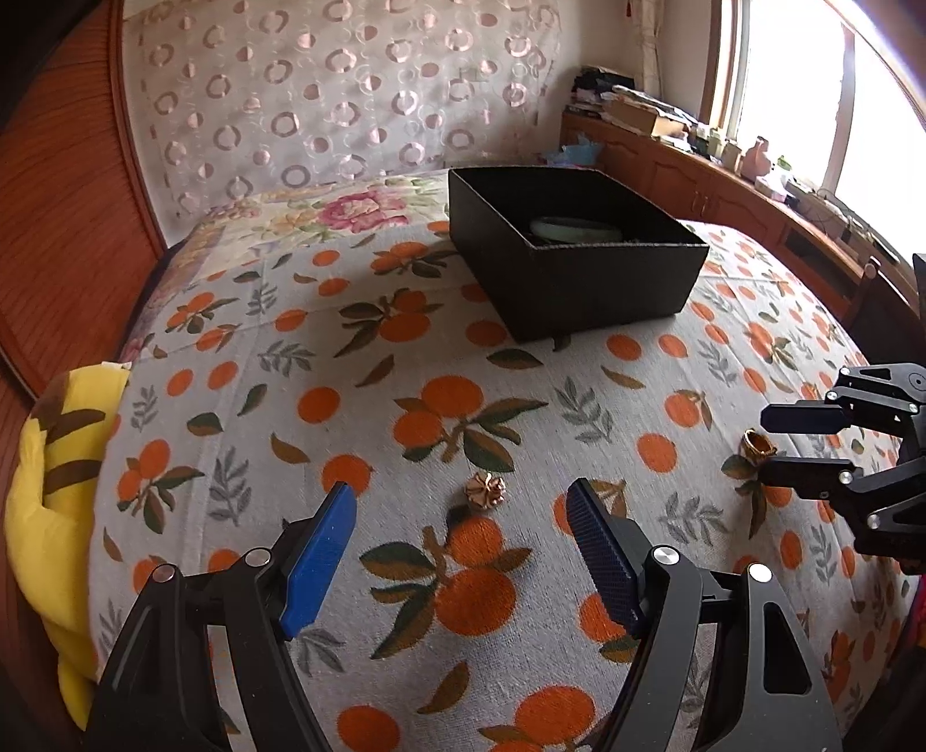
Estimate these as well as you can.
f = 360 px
* **the gold brooch at (484, 489) physical width:** 1.5 centimetres
* **nearer item, the black box at (544, 291) vs the gold brooch at (484, 489):** The gold brooch
